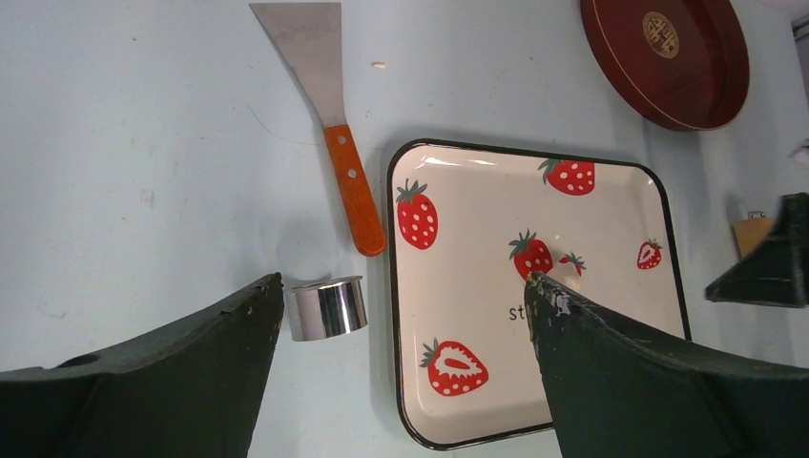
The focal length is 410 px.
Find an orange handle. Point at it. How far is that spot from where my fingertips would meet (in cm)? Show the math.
Where the fingertips would meet: pixel (402, 282), depth ~ 14.9 cm
Orange handle: pixel (352, 181), depth ~ 34.4 cm
Ahead = object depth - fingertip depth = 34.4 - 14.9 = 19.5 cm
Right of the fingertips ~ -4.4 cm
Down from the fingertips ~ -5.9 cm
Straight-line distance = sqrt(ahead**2 + right**2 + down**2) = sqrt(19.5**2 + (-4.4)**2 + (-5.9)**2) = 20.8 cm
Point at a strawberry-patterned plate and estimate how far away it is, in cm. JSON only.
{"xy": [504, 214], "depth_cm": 40.9}
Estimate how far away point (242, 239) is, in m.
0.317
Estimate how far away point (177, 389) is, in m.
0.081
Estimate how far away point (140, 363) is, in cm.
7.1
